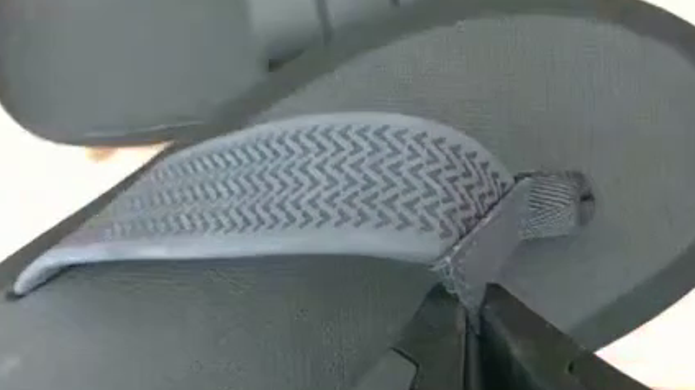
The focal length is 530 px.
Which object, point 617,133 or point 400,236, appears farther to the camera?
point 617,133

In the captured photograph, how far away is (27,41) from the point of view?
23.8cm

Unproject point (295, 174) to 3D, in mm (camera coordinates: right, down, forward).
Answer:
(-11, -4, 119)

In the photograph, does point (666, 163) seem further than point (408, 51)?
No

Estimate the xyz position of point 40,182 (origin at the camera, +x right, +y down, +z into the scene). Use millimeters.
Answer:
(-148, -6, 277)

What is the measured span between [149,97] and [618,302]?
0.191m

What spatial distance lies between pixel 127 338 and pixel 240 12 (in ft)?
0.441

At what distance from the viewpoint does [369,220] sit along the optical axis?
4.35 inches

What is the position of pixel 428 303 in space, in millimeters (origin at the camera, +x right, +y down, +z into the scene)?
(14, 19, 91)

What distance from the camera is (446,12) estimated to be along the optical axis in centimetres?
16.1

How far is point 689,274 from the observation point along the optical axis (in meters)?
0.132

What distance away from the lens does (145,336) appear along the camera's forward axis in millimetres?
137

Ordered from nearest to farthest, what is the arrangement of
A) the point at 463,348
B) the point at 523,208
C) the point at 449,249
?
1. the point at 463,348
2. the point at 449,249
3. the point at 523,208

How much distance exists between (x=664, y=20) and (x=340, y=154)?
10.5 cm

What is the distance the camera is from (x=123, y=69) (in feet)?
0.754

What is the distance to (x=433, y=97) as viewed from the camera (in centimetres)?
15.7

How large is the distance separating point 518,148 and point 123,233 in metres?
0.106

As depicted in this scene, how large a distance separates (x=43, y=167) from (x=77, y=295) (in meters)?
0.160

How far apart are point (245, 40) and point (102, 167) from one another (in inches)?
4.04

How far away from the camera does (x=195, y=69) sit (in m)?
0.222

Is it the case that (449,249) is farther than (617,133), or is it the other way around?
(617,133)

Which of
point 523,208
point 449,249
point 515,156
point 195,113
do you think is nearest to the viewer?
point 449,249

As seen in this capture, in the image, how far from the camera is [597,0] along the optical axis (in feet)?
0.492
